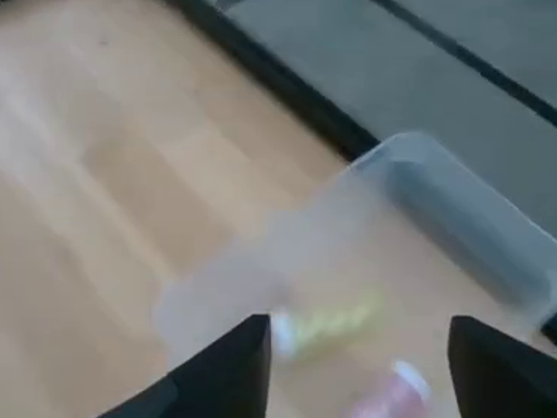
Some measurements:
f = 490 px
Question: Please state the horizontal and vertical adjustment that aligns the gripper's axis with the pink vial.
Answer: The offset is 30 mm to the right and 111 mm down.

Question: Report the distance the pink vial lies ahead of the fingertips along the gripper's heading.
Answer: 122 mm along the approach axis.

